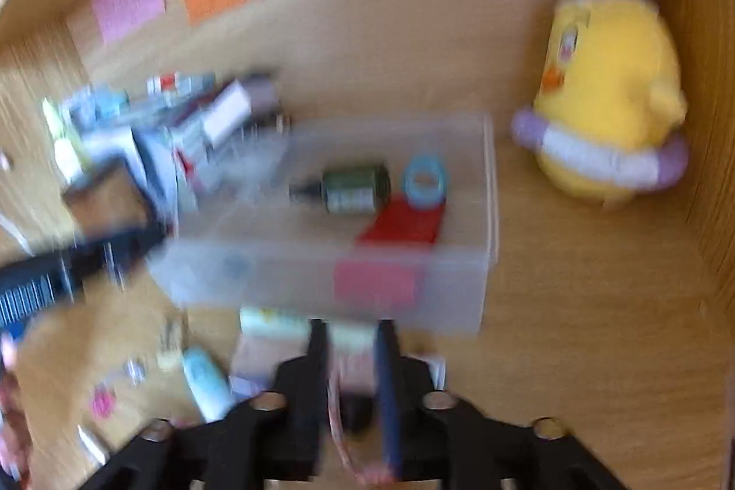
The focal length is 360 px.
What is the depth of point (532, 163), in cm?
33.0
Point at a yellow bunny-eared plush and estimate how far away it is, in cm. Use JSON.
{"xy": [611, 84], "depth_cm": 18.0}
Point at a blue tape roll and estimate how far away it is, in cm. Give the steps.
Location: (423, 178)
Edges: (403, 182), (447, 182)
Size in the image = 447 − 403 = 44 px
Actual size ≈ 3.8 cm
Depth = focal length × actual size ÷ size in the image = 360 × 3.8 ÷ 44 = 31.1 cm
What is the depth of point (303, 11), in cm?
34.3
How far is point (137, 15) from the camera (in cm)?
37.2
